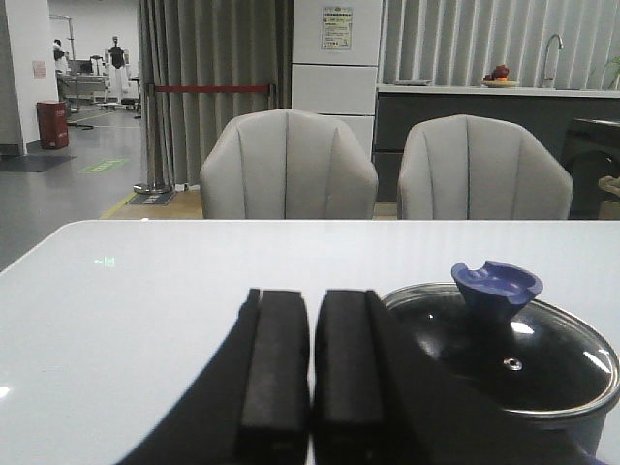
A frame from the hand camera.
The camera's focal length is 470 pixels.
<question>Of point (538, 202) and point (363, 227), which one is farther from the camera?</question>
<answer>point (538, 202)</answer>
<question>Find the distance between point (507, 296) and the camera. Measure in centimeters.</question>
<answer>31.8</answer>
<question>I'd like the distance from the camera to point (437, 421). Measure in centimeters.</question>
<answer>6.7</answer>
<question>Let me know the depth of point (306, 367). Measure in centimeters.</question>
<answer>8.8</answer>
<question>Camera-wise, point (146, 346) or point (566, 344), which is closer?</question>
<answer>point (566, 344)</answer>
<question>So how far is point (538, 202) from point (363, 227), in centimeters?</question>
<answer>68.5</answer>
